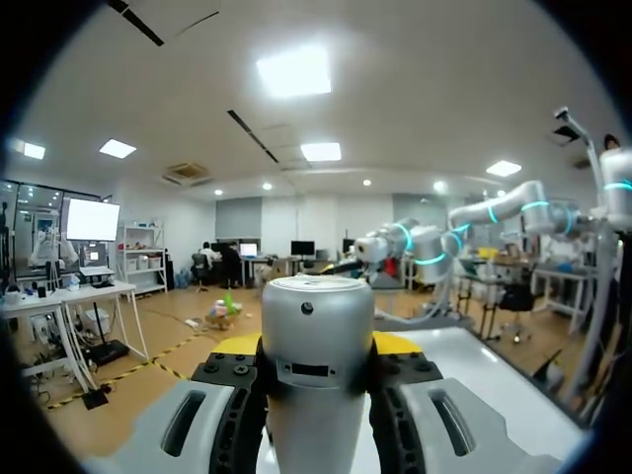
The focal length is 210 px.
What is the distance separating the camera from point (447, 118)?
6.317ft

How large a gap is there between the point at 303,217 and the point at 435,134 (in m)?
3.495

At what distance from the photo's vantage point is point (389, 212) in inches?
191.99

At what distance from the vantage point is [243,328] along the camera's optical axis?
2451 mm

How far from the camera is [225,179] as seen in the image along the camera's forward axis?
13.779 feet

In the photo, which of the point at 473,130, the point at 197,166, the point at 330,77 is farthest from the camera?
the point at 197,166

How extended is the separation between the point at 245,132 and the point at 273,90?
1.078m

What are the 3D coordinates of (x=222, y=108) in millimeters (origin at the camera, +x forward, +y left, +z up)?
(1840, 1128, 1564)

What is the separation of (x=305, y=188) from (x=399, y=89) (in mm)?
3447

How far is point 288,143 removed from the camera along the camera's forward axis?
292.2cm

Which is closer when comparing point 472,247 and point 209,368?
point 209,368

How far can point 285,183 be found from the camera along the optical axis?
4.521 m

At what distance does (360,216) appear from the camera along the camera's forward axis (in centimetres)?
492.8

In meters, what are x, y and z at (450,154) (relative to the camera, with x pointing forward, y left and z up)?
(2.868, -2.244, 1.546)

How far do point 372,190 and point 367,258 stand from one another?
466.0 cm

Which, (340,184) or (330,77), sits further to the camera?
(340,184)

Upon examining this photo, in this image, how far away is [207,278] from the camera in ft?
15.127
